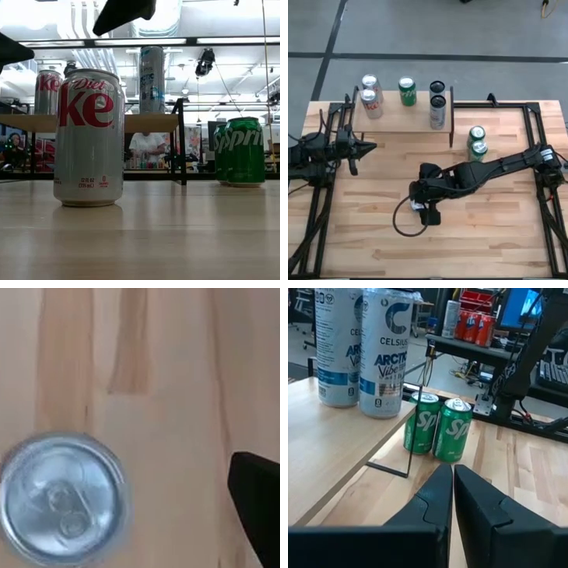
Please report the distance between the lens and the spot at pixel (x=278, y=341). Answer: 35.5 cm.
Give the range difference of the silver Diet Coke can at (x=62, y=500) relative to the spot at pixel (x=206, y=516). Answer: -14.0 cm.
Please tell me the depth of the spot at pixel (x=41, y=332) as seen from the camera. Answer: 31.0 cm.
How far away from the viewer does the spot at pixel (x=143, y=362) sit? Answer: 32.5 cm.
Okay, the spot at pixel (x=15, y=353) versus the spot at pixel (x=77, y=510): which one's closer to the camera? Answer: The spot at pixel (x=77, y=510).
